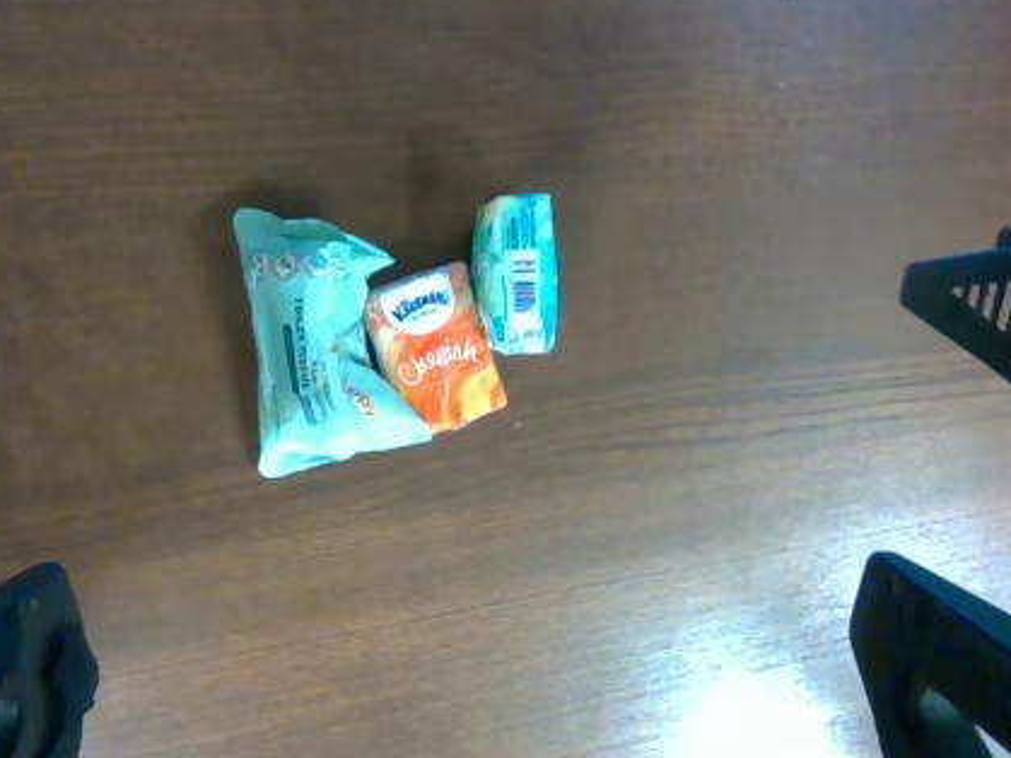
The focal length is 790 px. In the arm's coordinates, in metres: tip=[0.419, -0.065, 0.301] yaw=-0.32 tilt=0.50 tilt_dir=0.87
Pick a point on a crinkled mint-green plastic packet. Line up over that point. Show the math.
Crinkled mint-green plastic packet: pixel (339, 416)
Going straight down, the gripper lands at: (353, 401)
Offset right in the image ≈ -0.006 m
Offset up in the image ≈ -0.007 m
Image right, in the arm's axes = (cos(yaw), sin(yaw)) = (cos(-0.32), sin(-0.32)) = (0.949, -0.315)
Image up, in the arm's axes = (-sin(yaw), cos(yaw)) = (0.315, 0.949)
Move = offset right × image right + offset up × image up = -0.006 × (0.949, -0.315) + (-0.007) × (0.315, 0.949) = (-0.008, -0.005) m
Goal = tip + move = (0.419, -0.065) + (-0.008, -0.005) = (0.411, -0.070) m
Distance to move = √((-0.008)² + (-0.005)²) = 0.009 m
Already lined up (within 0.02 m)? 0.009 < 0.02, so yes
